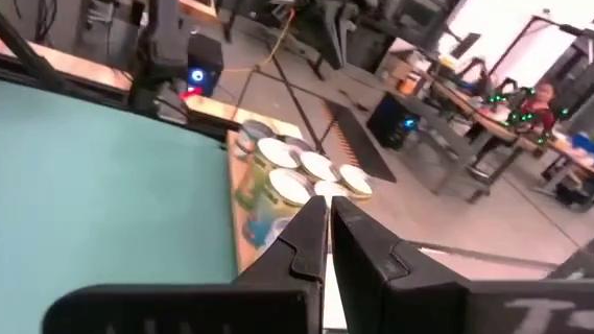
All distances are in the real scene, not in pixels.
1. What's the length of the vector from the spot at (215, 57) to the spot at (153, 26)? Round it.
172 cm
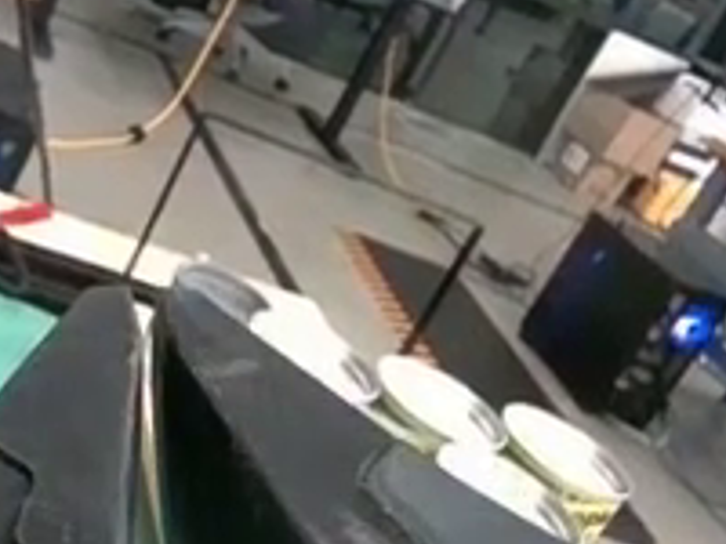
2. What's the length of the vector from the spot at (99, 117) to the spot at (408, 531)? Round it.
389 cm
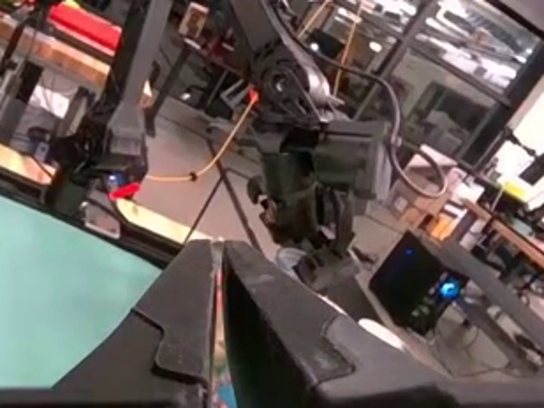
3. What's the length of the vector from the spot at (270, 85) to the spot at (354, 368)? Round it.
53 cm
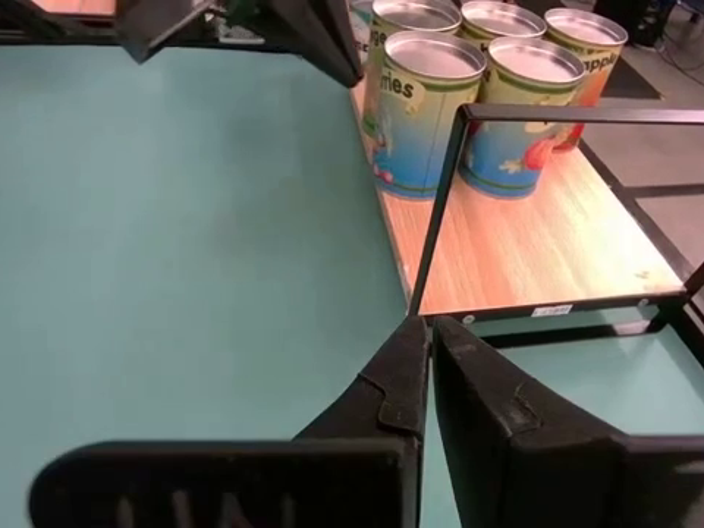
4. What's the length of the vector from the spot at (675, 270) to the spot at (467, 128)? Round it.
23 cm
